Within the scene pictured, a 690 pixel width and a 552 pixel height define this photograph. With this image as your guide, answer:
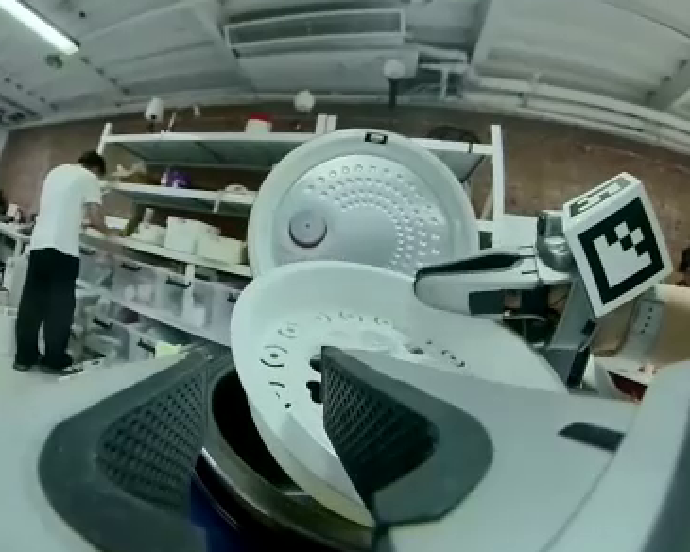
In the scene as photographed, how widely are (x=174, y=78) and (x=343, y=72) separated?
1.946 metres

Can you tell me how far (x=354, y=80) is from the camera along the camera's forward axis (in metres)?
1.885

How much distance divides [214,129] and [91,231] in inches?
56.01

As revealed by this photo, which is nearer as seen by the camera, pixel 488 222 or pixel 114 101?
pixel 488 222

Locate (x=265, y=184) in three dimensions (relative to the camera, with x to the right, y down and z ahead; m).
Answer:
(-0.087, -0.103, 0.303)

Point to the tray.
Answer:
[309, 333]

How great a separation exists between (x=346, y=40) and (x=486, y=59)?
1210 mm

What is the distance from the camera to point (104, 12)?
1.116 metres

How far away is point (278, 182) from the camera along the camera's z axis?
1.014ft

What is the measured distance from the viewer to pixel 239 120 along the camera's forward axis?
7.072ft

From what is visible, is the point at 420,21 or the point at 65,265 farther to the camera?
the point at 420,21

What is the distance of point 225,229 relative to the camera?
2.186m

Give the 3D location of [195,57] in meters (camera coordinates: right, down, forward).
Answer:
(-1.301, -2.020, 1.894)

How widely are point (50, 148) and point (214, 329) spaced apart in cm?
390.7

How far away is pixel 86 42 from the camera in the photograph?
1.393 meters

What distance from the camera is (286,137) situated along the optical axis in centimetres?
153.1

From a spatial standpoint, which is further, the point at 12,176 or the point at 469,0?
the point at 12,176

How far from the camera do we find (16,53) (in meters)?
1.165
